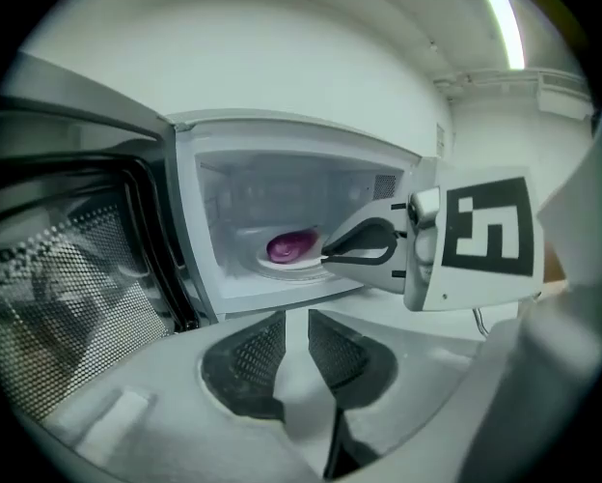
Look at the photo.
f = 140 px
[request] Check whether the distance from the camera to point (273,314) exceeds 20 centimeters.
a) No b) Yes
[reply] a
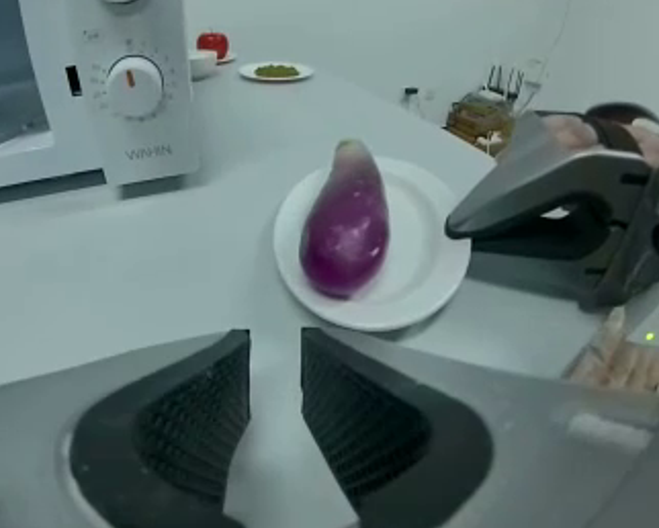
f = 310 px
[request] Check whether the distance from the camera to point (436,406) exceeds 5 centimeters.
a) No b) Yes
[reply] b
